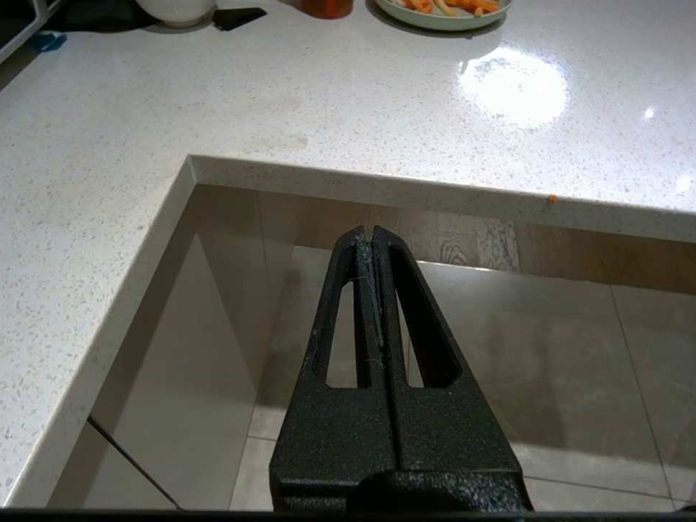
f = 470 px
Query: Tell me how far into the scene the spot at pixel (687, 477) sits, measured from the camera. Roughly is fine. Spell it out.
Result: one thousand one hundred forty-six millimetres
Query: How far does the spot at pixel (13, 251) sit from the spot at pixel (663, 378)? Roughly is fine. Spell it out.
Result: one thousand five hundred thirteen millimetres
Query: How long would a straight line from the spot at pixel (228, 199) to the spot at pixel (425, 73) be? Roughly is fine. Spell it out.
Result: three hundred two millimetres
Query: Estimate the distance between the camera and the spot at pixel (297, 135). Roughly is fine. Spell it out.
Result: four hundred ninety millimetres
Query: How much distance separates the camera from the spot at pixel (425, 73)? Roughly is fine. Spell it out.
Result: five hundred eighty-three millimetres
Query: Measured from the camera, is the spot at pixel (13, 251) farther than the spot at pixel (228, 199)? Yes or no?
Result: no
